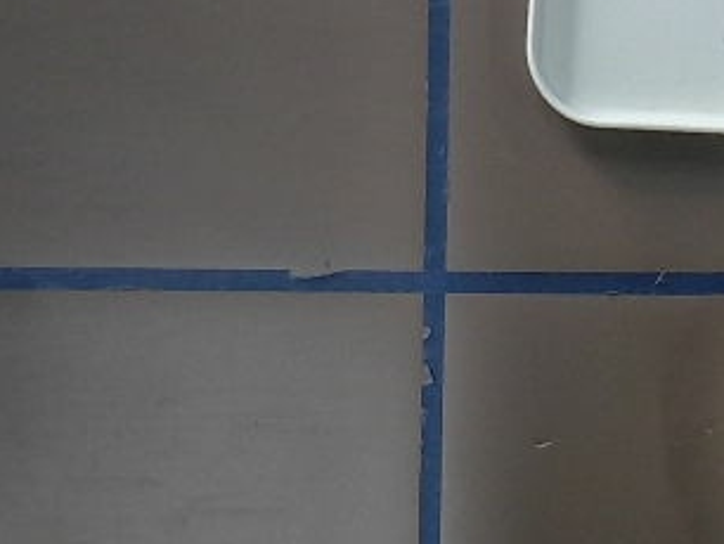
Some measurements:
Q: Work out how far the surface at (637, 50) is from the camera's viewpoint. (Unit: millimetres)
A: Around 457 mm.
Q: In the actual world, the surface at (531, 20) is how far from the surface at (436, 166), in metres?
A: My estimate is 0.072 m.
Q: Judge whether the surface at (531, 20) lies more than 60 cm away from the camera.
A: no
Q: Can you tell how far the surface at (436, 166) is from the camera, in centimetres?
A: 46.7 cm or so.
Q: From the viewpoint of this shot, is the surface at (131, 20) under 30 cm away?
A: no
